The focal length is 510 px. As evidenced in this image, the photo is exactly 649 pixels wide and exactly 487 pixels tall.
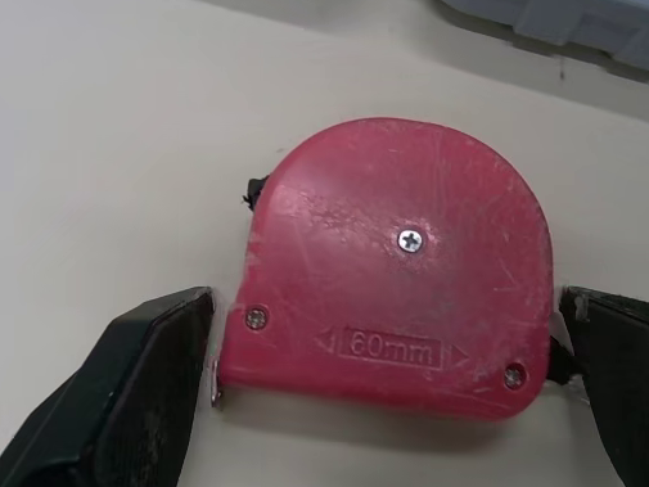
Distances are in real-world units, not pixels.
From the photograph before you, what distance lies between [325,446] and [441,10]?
106 mm

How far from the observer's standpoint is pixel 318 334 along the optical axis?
0.08 m

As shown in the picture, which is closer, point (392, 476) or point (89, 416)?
point (89, 416)

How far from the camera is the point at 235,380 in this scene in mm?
82

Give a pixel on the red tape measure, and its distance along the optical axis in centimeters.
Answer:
(401, 267), 8.4 centimeters

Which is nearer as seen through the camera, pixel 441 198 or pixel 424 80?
pixel 441 198

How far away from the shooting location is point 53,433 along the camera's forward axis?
5.9cm

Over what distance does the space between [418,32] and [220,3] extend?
0.05 metres

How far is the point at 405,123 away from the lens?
3.58 inches

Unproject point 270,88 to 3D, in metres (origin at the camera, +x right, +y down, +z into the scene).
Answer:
(-0.013, -0.037, 0.120)

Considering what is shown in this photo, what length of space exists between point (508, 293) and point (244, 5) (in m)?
0.10

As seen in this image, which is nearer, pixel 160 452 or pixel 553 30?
pixel 160 452

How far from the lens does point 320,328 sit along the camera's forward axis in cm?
8.2

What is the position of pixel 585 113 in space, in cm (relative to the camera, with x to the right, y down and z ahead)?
(6.3, -3.1, 11.8)

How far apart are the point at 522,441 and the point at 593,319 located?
0.03 meters

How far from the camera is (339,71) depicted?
12.1 cm

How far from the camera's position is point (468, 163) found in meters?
0.09

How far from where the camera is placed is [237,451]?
0.304ft
